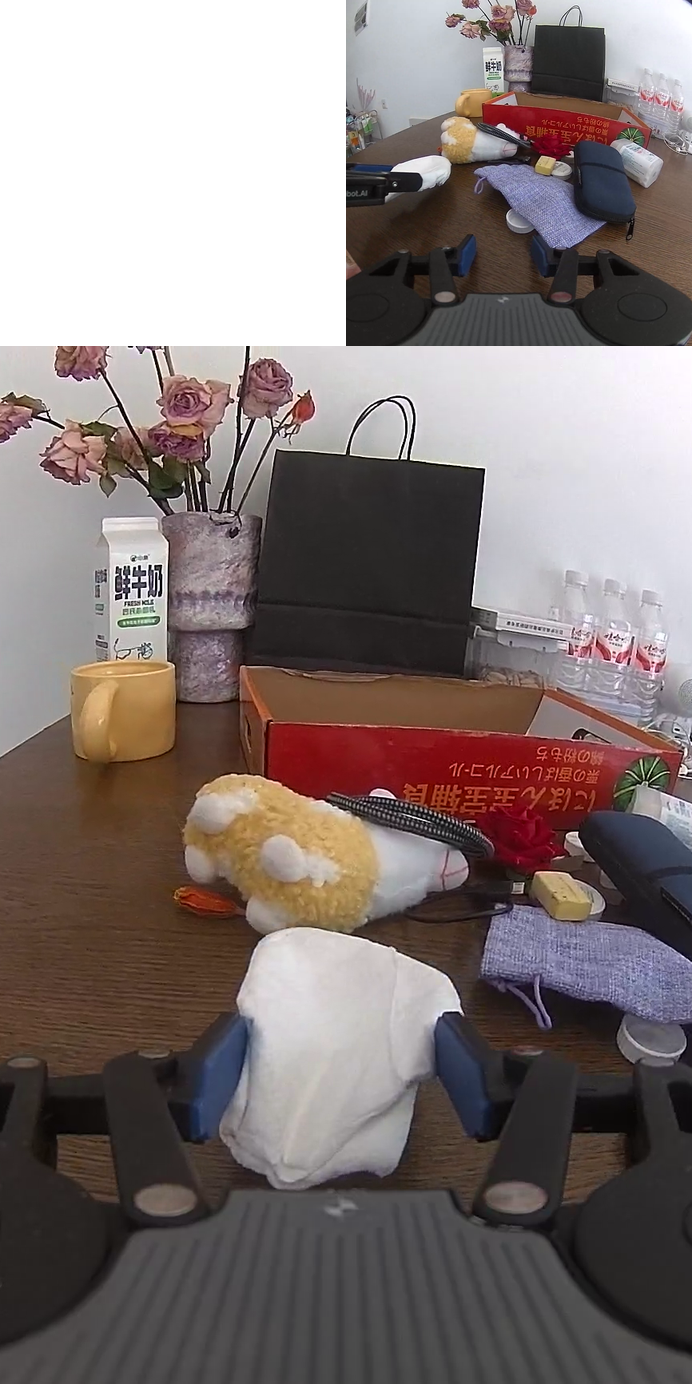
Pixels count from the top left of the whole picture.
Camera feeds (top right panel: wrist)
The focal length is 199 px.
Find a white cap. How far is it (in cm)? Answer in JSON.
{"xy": [518, 217], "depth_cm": 18.9}
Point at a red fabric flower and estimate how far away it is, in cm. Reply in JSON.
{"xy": [552, 145], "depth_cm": 29.0}
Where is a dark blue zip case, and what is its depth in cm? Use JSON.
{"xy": [599, 181], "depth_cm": 20.0}
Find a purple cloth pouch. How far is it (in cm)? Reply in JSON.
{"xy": [538, 197], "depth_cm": 19.2}
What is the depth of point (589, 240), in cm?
17.3
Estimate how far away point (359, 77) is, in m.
1.383
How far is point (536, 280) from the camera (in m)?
0.144
